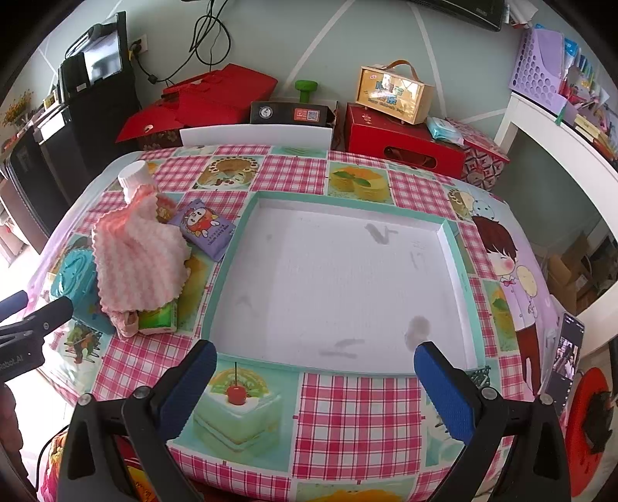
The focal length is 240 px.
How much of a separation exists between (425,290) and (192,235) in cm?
31.0

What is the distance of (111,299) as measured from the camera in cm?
17.6

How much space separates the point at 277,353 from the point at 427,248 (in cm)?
25.4

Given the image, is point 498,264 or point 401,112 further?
point 401,112

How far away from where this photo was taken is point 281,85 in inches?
24.57

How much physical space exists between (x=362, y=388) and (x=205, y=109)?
0.659 m

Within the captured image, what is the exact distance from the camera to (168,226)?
9.98 inches

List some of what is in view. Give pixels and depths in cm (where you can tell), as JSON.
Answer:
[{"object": "green tissue pack", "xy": [158, 318], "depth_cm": 21.5}, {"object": "phone", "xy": [566, 359]}, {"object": "pink-and-white knitted cloth", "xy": [135, 258], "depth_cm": 21.5}, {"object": "purple cartoon packet", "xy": [203, 228], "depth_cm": 29.3}]

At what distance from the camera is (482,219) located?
380 millimetres

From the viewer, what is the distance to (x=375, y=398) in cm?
20.5

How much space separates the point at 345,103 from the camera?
2.167 ft

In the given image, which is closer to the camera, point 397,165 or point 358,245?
point 358,245

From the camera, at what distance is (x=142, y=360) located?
205 millimetres

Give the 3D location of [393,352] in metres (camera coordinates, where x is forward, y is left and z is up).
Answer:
(0.231, -0.084, -0.085)

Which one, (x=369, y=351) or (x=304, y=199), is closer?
(x=369, y=351)

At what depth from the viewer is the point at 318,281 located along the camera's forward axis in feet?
0.907

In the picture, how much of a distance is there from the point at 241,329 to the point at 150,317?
0.351 ft

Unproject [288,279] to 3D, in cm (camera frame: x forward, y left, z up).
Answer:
(27.5, 2.8, -0.9)
